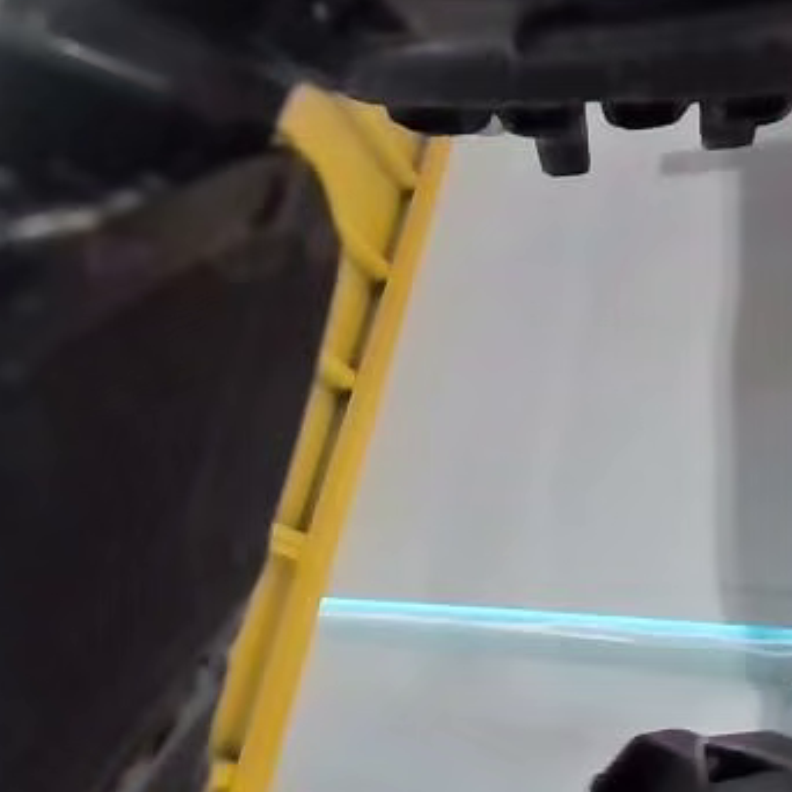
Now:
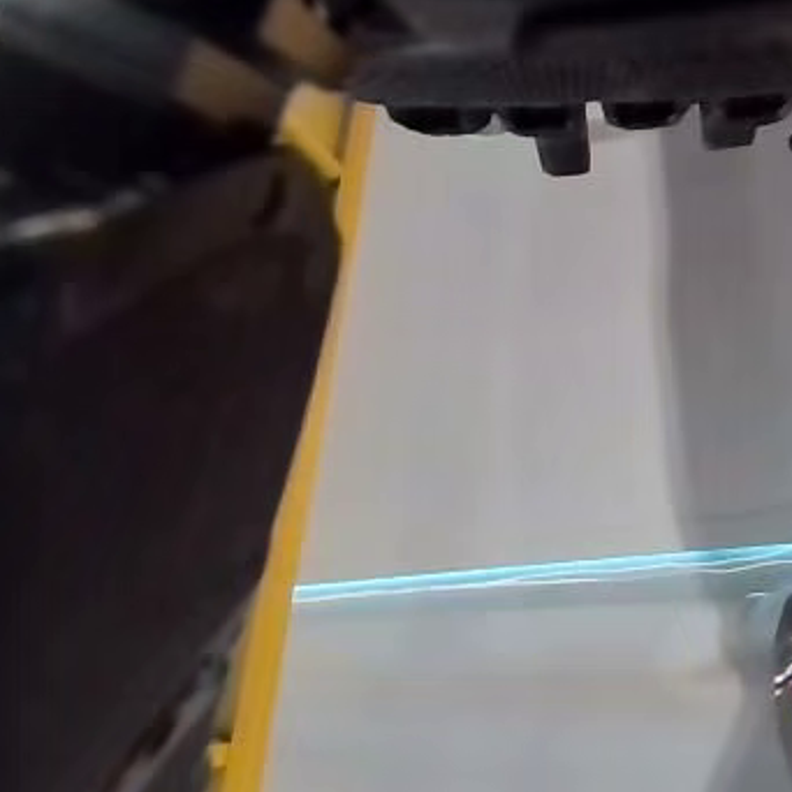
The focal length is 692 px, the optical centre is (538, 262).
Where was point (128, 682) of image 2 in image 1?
on the gripper
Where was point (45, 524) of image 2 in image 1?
on the gripper
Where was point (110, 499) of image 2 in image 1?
on the gripper
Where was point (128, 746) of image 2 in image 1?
on the gripper
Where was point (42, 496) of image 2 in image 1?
on the gripper
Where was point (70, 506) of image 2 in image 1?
on the gripper
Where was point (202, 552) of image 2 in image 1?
on the gripper
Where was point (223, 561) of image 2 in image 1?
on the gripper
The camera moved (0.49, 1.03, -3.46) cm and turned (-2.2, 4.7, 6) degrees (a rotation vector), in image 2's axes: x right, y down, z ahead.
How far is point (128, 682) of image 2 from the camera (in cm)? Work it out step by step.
Same point in image 1: it moves with the camera, so can't triangulate
Depth ≈ 6.3 cm
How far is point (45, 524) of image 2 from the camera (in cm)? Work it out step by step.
Same point in image 1: it moves with the camera, so can't triangulate
Depth ≈ 5.0 cm
